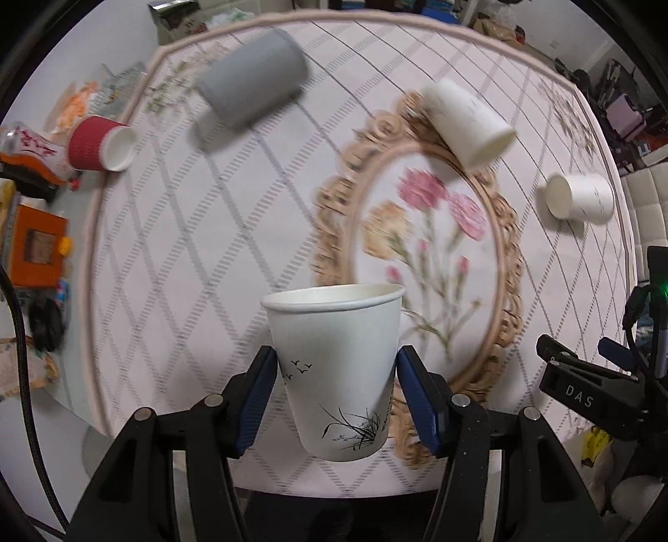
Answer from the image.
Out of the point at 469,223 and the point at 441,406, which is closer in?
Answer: point at 441,406
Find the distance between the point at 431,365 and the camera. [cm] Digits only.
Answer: 21
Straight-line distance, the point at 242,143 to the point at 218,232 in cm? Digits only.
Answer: 10
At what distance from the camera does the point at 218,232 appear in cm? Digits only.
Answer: 22
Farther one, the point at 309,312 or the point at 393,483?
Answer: point at 393,483
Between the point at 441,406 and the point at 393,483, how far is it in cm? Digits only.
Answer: 22
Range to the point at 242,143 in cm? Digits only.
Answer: 23
